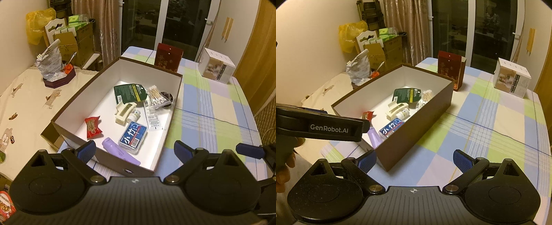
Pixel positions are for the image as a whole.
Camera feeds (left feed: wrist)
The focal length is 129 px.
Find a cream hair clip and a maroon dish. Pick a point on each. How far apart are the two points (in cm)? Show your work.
Cream hair clip: pixel (124, 113), depth ≈ 41.5 cm
Maroon dish: pixel (59, 78), depth ≈ 88.2 cm
Offset in the image plane ≈ 63.1 cm
Depth offset = 88.2 − 41.5 = 46.7 cm
Straight-line distance = √(offset in the image plane² + depth offset²) = √(63.1² + 46.7²) = 78.5 cm
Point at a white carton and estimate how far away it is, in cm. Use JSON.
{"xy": [216, 69], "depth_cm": 58.6}
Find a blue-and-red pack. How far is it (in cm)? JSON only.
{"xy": [133, 135], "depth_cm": 34.6}
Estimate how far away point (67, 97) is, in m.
0.844
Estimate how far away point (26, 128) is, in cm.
63.0
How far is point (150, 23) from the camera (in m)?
1.538
